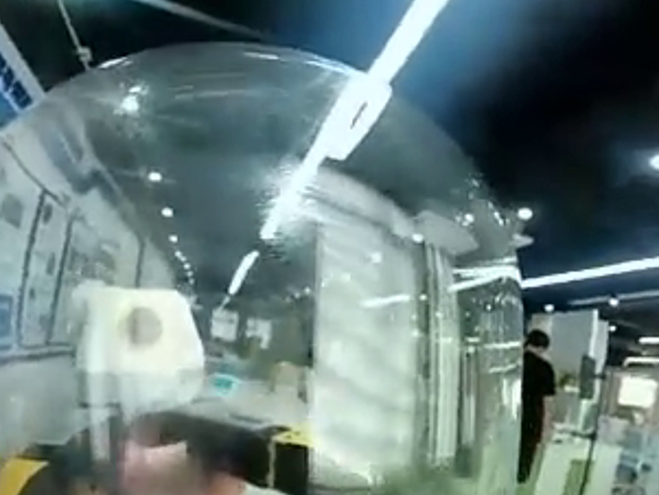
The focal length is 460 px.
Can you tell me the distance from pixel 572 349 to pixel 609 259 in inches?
36.41

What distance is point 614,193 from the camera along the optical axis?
2999 millimetres

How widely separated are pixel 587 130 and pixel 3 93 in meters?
3.44

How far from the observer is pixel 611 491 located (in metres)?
3.27

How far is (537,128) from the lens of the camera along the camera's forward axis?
107.69 inches

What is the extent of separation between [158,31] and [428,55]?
1.60 metres

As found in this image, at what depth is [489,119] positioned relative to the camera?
2.82 meters

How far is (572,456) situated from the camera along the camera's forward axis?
325.0cm

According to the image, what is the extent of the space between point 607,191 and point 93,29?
3691 mm

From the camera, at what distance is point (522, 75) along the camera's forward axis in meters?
2.38

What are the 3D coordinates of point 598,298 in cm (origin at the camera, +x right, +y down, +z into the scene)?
(299.4, 43.0, 446.8)

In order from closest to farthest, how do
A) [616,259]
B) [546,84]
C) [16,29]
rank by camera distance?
[16,29]
[546,84]
[616,259]

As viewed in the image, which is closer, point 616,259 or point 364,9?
point 364,9

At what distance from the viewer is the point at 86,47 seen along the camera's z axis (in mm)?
2607

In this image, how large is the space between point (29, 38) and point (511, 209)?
370.4cm

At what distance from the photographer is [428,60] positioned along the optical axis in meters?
2.50

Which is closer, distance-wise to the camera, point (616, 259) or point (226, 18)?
point (226, 18)

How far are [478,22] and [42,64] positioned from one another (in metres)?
2.54

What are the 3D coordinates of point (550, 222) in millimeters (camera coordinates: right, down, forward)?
(1910, -270, 3672)

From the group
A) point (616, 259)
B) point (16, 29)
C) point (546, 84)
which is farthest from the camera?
point (616, 259)

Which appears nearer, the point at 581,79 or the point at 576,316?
the point at 581,79

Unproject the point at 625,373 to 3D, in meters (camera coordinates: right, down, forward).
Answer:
(3.620, 1.285, 4.590)

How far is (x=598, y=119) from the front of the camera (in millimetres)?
2440
